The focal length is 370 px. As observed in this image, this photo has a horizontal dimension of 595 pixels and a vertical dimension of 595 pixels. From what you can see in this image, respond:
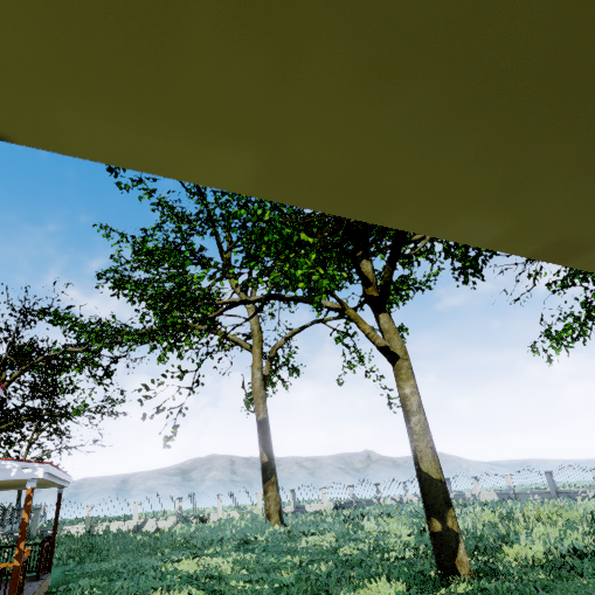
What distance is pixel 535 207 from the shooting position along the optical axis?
0.94 m

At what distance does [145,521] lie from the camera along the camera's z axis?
2574 cm

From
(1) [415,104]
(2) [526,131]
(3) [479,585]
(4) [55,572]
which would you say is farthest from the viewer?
(4) [55,572]

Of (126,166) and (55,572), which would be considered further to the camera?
(55,572)

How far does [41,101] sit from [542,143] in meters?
0.87

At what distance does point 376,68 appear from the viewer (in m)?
0.60

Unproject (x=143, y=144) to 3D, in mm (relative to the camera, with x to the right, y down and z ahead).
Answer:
(-271, -263, 652)

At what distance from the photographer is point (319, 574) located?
9.59m

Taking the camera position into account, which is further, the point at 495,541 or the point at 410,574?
the point at 495,541

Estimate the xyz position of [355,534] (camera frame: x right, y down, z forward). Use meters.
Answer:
(2.70, 11.29, 17.15)

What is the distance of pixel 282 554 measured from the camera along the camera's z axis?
13604 millimetres

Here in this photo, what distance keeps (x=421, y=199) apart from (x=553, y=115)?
0.82 feet

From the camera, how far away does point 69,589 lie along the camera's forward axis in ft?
32.6

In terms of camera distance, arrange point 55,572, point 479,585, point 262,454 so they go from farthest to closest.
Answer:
1. point 262,454
2. point 55,572
3. point 479,585

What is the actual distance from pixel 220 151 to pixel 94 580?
15345 mm

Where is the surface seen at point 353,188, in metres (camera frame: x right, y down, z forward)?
(0.11, -0.22, 0.81)

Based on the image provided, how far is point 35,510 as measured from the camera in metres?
23.2

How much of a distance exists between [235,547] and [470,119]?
1974 centimetres

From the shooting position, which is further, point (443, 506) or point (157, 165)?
point (443, 506)

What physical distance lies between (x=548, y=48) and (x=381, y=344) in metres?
12.3

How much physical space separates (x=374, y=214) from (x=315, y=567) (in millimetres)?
13156

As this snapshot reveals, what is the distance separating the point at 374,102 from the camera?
64 cm

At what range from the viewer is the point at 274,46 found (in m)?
0.55
